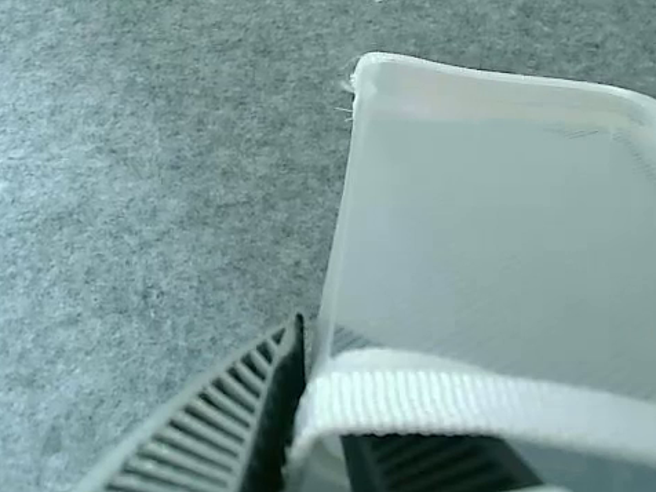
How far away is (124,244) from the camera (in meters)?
0.268

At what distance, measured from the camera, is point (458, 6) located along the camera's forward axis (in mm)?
316

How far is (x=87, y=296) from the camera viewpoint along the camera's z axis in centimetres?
25.8

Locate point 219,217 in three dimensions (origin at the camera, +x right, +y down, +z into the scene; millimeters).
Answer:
(-46, -12, 268)

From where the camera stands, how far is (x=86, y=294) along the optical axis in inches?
10.16

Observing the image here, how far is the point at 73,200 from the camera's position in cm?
28.3

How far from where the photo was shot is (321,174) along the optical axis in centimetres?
27.3

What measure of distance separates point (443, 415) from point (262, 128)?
0.230 metres

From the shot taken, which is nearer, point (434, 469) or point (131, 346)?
point (434, 469)

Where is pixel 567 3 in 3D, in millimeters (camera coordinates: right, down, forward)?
(122, -123, 308)

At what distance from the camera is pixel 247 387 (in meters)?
0.088

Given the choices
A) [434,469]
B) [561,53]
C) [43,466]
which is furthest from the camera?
[561,53]

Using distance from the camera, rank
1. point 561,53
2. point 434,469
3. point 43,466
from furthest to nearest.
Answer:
point 561,53
point 43,466
point 434,469

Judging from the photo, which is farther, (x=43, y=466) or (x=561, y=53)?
(x=561, y=53)

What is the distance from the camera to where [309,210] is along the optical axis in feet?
0.868

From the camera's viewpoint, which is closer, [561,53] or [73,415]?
[73,415]

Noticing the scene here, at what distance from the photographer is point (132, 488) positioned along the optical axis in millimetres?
69

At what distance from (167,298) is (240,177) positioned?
6.2cm

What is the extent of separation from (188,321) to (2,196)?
0.373 feet

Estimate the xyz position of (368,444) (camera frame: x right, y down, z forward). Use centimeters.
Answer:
(0.5, 2.5, 7.9)

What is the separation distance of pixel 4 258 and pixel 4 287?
0.014 metres

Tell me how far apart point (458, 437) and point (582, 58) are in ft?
0.861

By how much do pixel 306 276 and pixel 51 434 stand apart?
0.352ft
